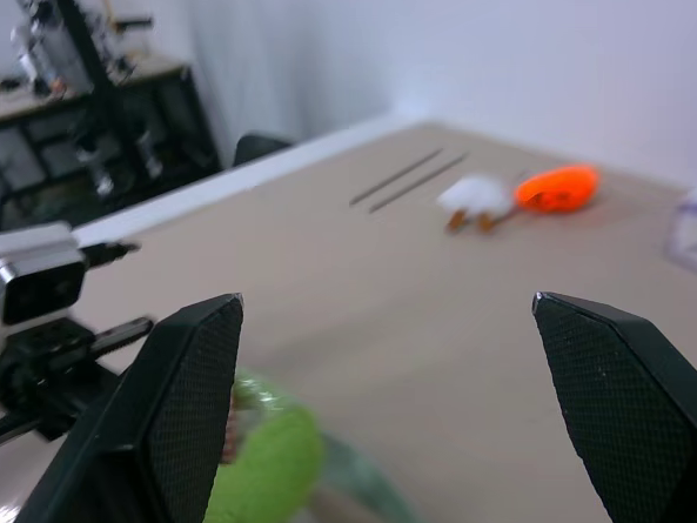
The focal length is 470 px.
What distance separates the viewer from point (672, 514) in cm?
6.3

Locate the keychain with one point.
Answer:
(262,471)

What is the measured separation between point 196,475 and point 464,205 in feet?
1.725

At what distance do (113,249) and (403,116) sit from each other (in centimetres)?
75.7

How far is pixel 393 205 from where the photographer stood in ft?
2.073

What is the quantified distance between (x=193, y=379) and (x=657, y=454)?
6.9 cm

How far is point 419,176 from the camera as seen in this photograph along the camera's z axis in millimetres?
696

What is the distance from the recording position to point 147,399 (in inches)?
2.46

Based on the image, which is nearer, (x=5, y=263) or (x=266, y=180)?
(x=5, y=263)

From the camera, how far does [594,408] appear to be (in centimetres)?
8.1

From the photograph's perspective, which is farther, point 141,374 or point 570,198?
point 570,198

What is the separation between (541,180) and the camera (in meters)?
0.550

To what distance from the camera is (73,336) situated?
25.2 centimetres

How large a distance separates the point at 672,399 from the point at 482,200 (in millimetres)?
506

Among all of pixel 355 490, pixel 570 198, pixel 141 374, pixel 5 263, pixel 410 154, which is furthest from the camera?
pixel 410 154

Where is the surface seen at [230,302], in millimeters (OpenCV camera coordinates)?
(-25, 9, 100)

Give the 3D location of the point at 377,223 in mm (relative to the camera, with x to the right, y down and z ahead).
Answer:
(37, -48, 592)

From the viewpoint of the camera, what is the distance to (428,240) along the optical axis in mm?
537
